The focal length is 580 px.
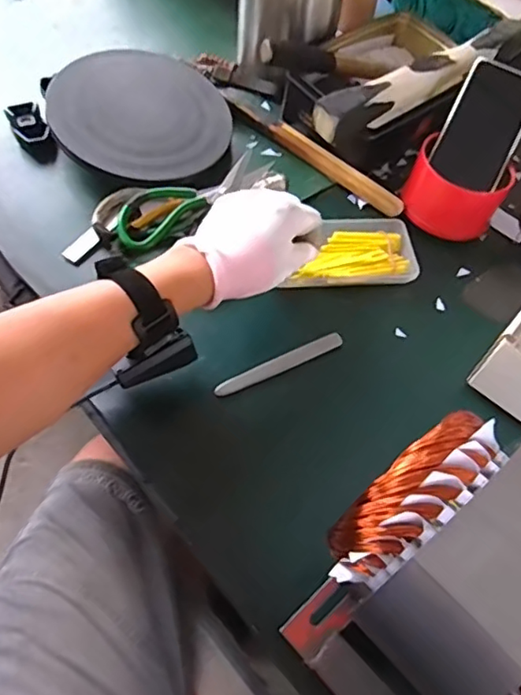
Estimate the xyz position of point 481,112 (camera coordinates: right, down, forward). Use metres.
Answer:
(0.240, -0.255, 0.630)

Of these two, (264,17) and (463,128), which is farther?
(264,17)

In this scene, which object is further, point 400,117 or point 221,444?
point 400,117

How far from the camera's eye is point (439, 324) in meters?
0.58

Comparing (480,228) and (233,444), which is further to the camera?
(480,228)

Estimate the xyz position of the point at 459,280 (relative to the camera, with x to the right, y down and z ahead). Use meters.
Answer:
(0.213, -0.071, 0.615)

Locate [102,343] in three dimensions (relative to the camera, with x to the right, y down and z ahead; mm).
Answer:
(-112, -2, 417)

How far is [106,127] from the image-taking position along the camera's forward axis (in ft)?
2.14

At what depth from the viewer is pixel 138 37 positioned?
0.84m

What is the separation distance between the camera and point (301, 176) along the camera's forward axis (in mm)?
673

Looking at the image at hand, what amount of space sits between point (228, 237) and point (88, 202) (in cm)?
21.3

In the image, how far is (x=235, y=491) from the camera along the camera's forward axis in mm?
477

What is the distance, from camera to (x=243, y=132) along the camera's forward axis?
696 millimetres

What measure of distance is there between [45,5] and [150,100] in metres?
0.31

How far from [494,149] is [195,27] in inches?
19.39

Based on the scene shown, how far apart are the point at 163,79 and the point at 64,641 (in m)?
0.59

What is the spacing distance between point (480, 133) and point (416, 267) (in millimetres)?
176

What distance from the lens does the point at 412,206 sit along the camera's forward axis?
641 mm

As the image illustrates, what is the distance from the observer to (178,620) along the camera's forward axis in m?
0.60

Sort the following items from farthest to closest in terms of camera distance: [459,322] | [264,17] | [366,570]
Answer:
[264,17] > [459,322] > [366,570]

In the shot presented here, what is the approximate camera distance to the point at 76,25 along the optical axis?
0.82m

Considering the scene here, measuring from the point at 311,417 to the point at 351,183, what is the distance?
29.5cm

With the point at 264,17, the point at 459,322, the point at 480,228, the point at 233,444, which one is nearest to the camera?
the point at 233,444
